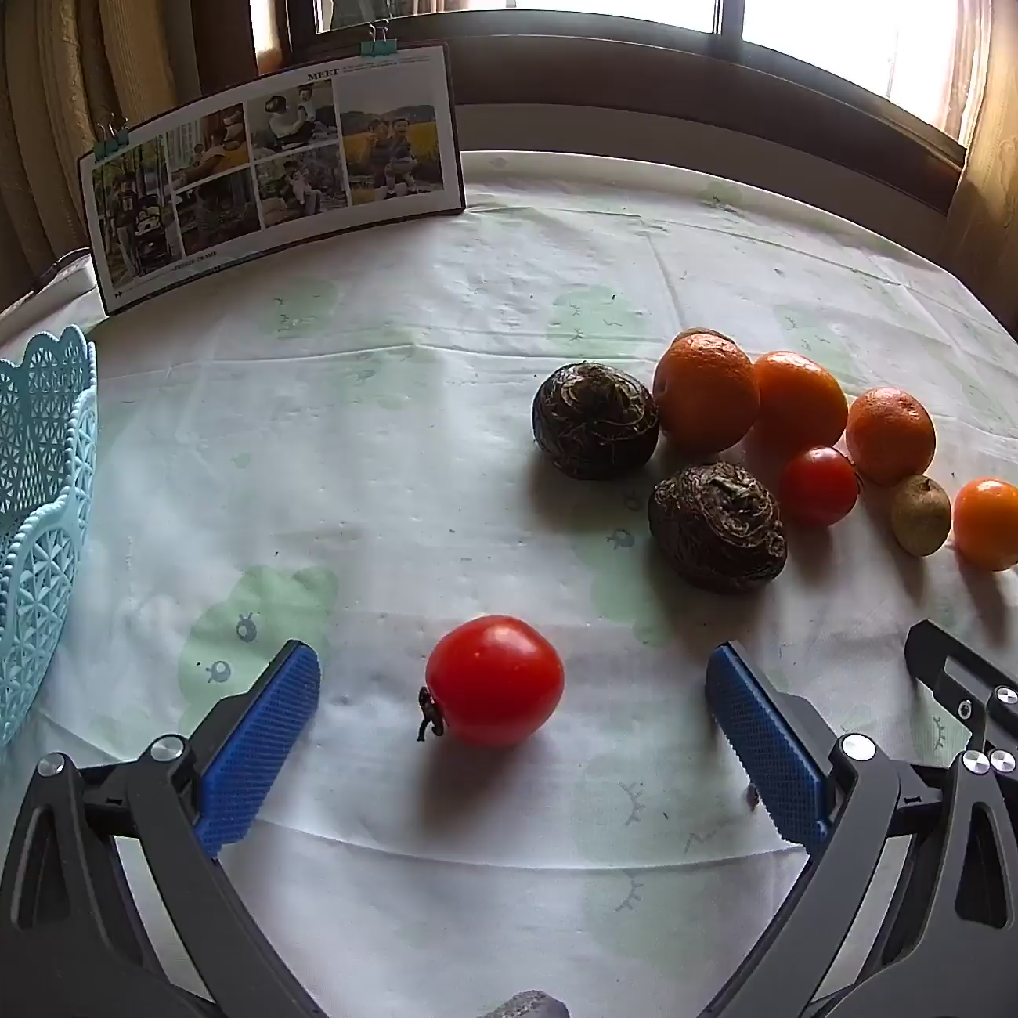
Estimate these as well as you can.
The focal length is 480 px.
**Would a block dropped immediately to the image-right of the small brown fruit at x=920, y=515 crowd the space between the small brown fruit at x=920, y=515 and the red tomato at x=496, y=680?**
no

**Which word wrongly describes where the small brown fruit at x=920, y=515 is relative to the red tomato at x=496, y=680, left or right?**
left

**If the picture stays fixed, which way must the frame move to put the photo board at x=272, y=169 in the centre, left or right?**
left

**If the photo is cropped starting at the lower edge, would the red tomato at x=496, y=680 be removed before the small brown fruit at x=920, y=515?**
yes

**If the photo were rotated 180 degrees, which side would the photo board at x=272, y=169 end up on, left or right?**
right

